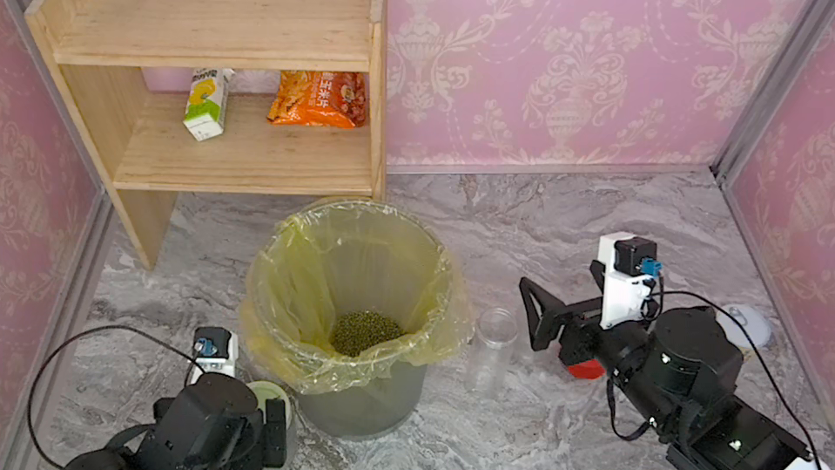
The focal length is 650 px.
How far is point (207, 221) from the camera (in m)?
1.16
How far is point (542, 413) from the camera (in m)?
0.93
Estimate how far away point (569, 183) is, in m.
1.22
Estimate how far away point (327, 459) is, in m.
0.89
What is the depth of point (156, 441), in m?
0.53
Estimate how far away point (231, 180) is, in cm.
92.3
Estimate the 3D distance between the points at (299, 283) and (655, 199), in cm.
71.3
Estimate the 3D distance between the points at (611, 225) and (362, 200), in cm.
54.5
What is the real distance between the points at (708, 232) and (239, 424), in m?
0.93
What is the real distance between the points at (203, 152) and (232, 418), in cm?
53.4
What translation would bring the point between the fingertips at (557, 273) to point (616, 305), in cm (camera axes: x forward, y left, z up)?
-10.4, -2.9, -2.5
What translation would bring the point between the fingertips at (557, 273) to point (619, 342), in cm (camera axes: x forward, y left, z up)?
-10.2, -3.3, -6.1
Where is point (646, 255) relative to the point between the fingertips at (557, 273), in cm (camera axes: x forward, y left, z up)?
-13.2, -4.7, 2.5
